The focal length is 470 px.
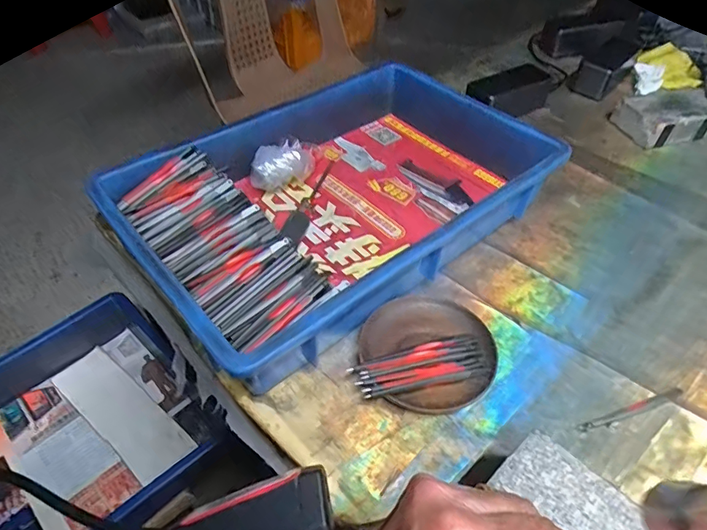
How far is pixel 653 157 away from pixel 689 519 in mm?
472

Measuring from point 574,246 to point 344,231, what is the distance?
0.25 m

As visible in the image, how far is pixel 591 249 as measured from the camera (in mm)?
507

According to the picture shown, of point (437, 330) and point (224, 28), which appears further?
point (224, 28)

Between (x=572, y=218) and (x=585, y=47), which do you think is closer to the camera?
(x=572, y=218)

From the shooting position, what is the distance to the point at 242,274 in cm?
41.2

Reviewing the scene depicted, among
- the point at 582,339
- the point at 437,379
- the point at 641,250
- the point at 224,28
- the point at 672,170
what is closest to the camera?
the point at 437,379

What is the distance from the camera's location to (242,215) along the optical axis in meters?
0.44

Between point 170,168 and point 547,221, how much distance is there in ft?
1.37

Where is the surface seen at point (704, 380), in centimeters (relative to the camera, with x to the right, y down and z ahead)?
(30.5, 10.0, 40.6)

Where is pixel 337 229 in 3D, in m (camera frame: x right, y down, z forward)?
(-0.017, -0.039, 0.516)

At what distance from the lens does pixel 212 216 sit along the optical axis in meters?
0.44

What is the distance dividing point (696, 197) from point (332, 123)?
0.46 metres

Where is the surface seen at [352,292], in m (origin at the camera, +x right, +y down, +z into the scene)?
(-0.001, 0.022, 0.365)

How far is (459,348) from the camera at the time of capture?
0.40 metres

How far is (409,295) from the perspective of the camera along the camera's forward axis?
17.65 inches

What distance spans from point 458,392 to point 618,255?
25.9 centimetres

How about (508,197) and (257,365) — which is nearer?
(257,365)

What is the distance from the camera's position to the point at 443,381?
0.39m

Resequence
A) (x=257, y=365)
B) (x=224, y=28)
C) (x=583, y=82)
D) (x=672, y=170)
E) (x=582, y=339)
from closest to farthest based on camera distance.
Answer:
(x=257, y=365) < (x=582, y=339) < (x=672, y=170) < (x=583, y=82) < (x=224, y=28)

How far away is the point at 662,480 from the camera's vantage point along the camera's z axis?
349mm

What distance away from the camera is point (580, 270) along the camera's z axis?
0.49 metres

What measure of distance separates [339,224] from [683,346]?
1.160ft
